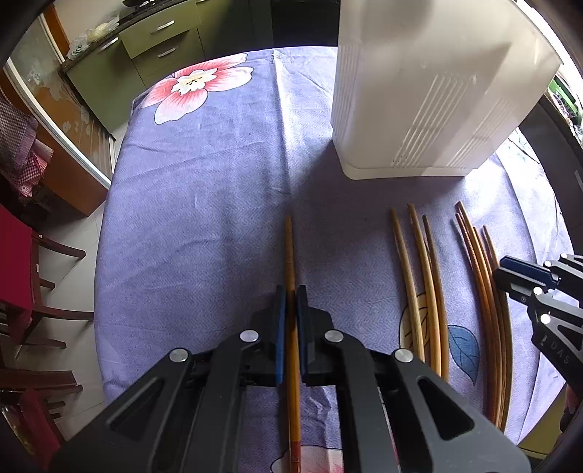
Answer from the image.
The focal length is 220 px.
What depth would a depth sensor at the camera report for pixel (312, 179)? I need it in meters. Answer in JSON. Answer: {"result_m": 0.156}
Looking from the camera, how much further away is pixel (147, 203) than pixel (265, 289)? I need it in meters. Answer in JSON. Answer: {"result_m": 0.024}
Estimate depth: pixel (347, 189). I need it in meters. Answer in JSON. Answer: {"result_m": 0.153}
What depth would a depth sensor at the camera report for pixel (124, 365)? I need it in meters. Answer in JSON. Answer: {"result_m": 0.113}
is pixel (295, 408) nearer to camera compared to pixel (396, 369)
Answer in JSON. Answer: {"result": false}
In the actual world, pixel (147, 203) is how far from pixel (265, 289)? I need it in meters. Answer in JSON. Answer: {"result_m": 0.120}
